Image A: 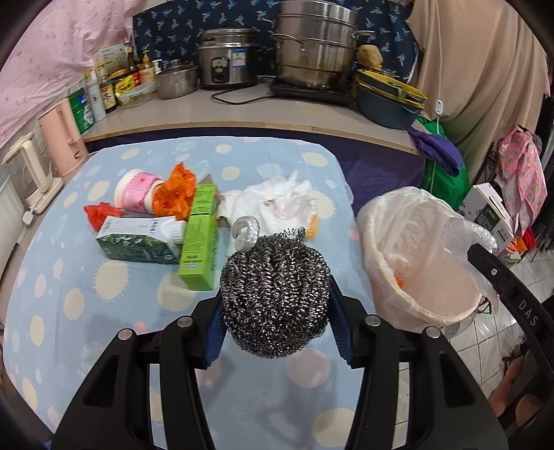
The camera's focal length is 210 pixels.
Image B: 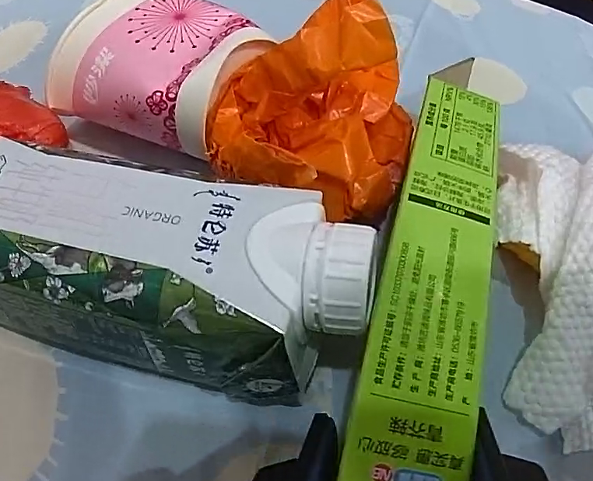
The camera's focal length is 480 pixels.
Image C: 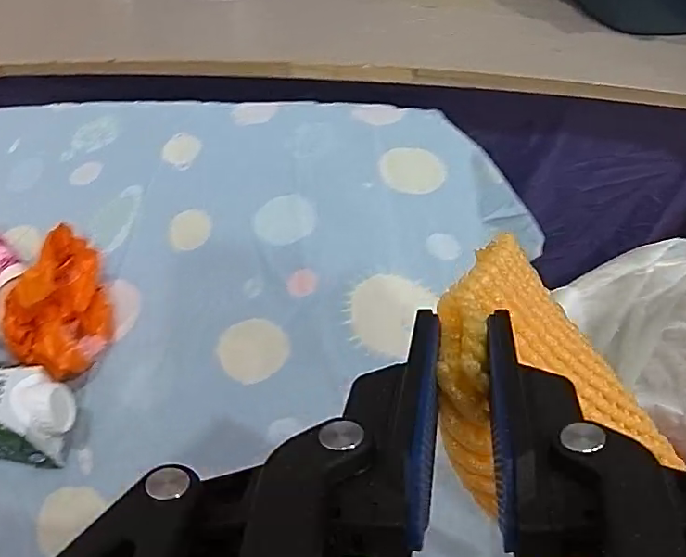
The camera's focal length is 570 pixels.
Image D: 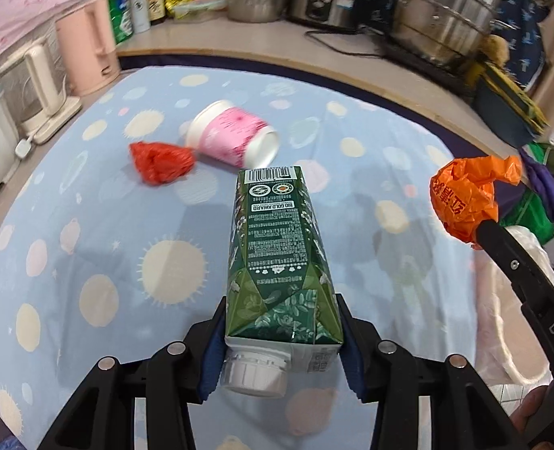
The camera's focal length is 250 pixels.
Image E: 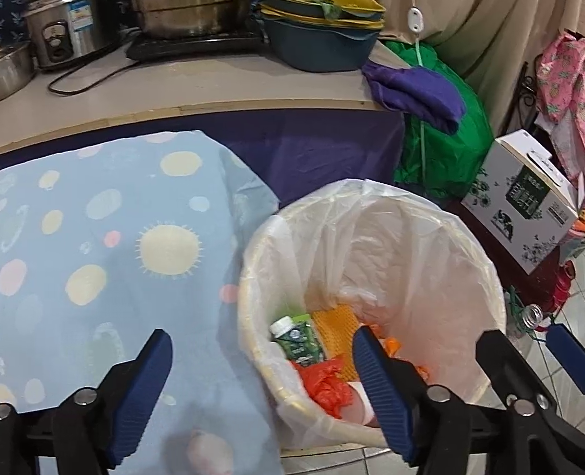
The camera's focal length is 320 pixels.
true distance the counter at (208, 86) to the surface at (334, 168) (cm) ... 33.7
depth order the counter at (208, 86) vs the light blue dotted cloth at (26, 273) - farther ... counter
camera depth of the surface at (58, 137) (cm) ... 38.8
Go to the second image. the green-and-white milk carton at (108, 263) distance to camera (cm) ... 10.9
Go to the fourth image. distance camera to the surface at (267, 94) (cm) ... 36.2
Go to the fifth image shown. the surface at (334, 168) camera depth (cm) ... 69.5
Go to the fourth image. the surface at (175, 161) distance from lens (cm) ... 23.5
